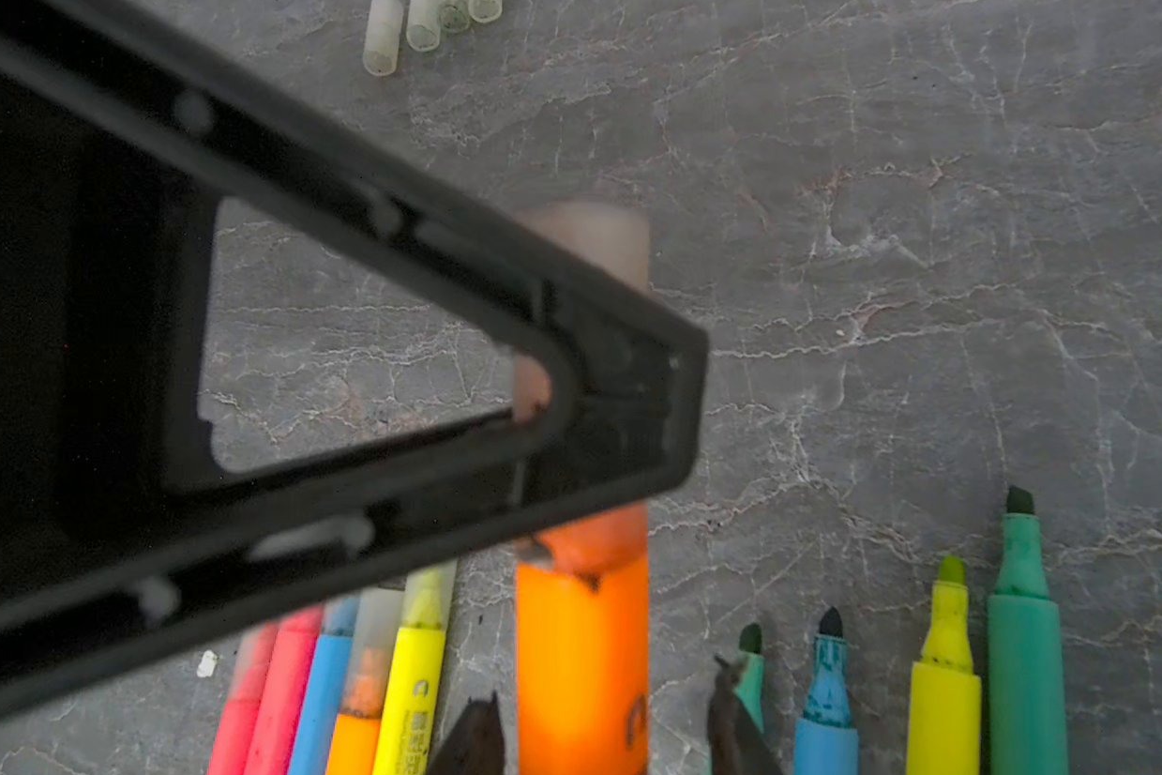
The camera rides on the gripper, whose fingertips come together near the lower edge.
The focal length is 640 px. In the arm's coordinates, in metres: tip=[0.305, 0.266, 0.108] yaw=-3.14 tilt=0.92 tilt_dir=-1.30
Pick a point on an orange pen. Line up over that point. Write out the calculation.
Orange pen: pixel (579, 769)
Where the gripper would land: (588, 736)
Offset right in the image: about 0.005 m
Offset up in the image: about -0.002 m
Image right, in the arm's axes = (cos(yaw), sin(yaw)) = (cos(-3.14), sin(-3.14)) = (-1.000, -0.002)
Image up, in the arm's axes = (-sin(yaw), cos(yaw)) = (0.002, -1.000)
Move = offset right * image right + offset up * image up = 0.005 * (-1.000, -0.002) + (-0.002) * (0.002, -1.000) = (-0.005, 0.002) m
Target = tip + move = (0.305, 0.266) + (-0.005, 0.002) = (0.300, 0.268) m
Distance to move = sqrt((-0.005)^2 + 0.002^2) = 0.005 m
Lined up before moving (within 0.02 m)? 0.005 < 0.02, so yes
